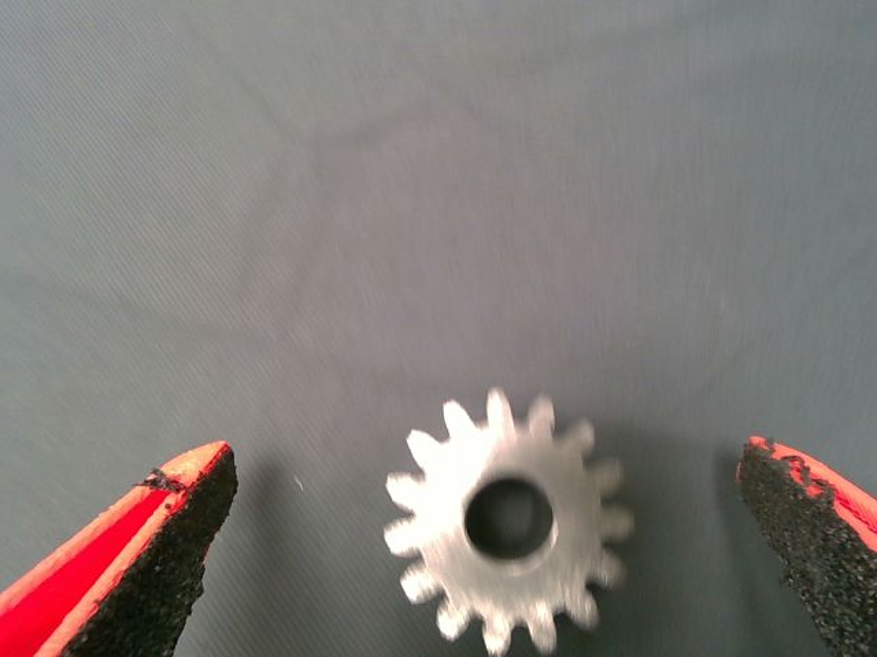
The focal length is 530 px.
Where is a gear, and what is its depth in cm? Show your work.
Position in the image: (540, 585)
Edges: (394, 552), (600, 501)
Apparent size = √((600 - 394)² + (552 - 501)²) = 212 px
Actual size ≈ 4.0 cm
Distance from the camera = focal length · actual size / apparent size = 530 · 4.0 / 212 = 10.0 cm
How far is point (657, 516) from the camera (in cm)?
11.0
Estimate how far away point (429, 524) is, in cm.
9.6
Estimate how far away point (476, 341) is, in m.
0.118
